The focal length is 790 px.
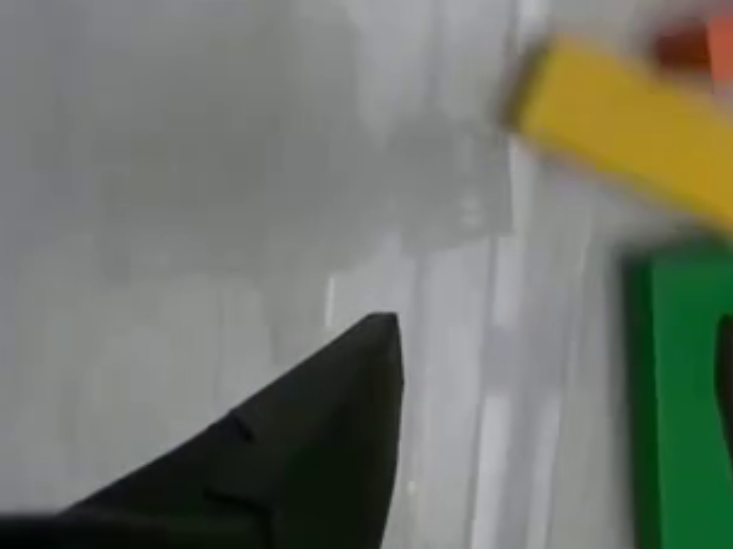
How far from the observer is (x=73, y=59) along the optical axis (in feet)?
0.57

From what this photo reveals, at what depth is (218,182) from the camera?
0.18m

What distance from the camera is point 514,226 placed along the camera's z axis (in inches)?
7.55

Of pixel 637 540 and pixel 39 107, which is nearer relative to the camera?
pixel 39 107

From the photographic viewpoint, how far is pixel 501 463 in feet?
0.68

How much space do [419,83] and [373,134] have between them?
0.02 m

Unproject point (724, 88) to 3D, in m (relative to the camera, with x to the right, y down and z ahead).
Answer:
(0.091, -0.047, 0.188)

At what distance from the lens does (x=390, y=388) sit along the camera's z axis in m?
0.09

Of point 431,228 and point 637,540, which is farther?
point 637,540

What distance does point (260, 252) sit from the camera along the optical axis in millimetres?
187

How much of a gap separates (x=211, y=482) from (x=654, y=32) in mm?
164

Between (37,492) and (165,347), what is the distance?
0.04 metres

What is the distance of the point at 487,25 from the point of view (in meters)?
0.18

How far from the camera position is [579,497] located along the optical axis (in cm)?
21.1

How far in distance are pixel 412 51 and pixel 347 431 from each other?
0.402 ft

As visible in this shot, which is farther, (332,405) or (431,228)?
(431,228)

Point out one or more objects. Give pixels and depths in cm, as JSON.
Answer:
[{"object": "long green block", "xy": [683, 419], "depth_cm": 19.2}, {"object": "yellow block", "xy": [656, 141], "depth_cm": 17.5}]

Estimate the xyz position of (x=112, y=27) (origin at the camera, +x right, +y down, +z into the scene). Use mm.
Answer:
(-53, -53, 173)
